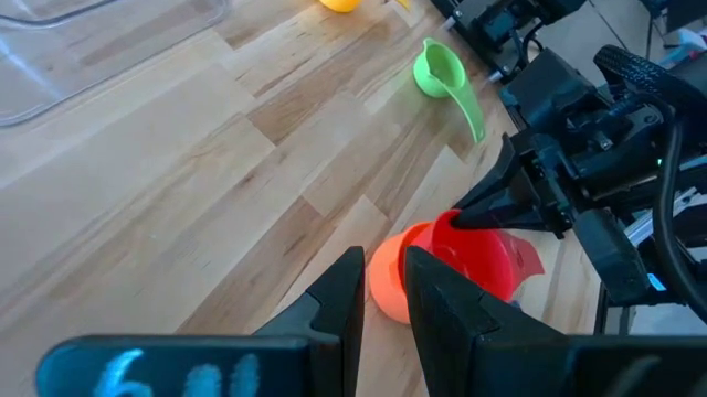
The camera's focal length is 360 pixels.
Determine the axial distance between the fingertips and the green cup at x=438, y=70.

38.1 cm

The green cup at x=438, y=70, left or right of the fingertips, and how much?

Right by 9.1 cm

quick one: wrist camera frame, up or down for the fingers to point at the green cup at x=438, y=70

Up

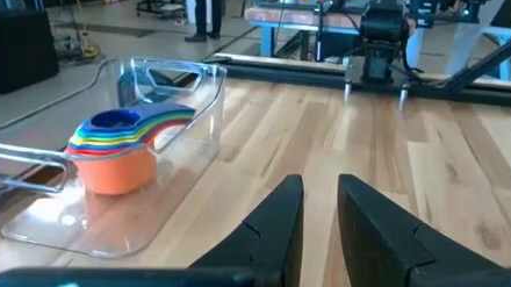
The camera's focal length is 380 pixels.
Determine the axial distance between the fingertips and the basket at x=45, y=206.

23.4 cm

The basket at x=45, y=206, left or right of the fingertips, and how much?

Left by 26.1 cm

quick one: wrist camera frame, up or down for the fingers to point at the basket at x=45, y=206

Down

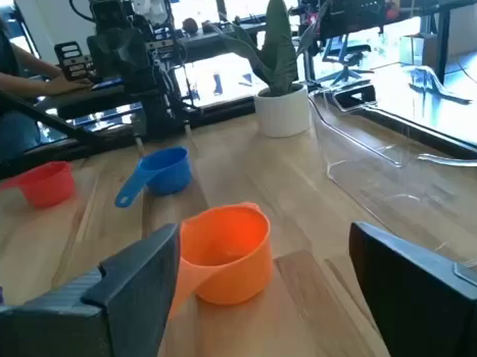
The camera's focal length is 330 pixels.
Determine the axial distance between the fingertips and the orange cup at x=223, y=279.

12.0 cm

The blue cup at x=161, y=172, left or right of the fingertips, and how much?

Left by 11.5 cm

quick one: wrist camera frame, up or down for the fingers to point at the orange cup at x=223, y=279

Down

